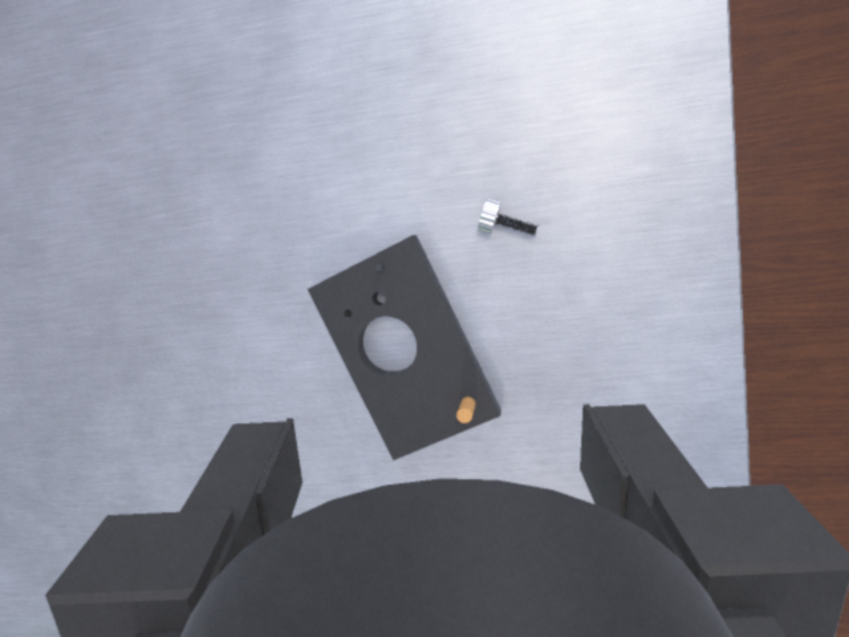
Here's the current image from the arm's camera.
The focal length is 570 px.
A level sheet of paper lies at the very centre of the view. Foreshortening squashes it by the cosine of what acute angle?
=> Around 13°.
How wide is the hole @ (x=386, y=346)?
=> Around 46 mm.
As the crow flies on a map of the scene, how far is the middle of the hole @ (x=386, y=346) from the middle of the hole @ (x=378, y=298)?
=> Around 37 mm.
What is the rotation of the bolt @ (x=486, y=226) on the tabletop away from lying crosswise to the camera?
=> Around 17°.
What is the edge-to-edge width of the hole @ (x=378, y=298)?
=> Around 11 mm.
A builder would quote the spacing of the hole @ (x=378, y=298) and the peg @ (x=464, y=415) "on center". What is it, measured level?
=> Around 105 mm.
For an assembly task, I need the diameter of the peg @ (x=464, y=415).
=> Around 11 mm.
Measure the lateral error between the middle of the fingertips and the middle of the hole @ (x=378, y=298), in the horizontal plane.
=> Around 89 mm.
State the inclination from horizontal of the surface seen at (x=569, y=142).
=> Around 0°.
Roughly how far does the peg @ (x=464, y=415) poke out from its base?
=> Around 28 mm.
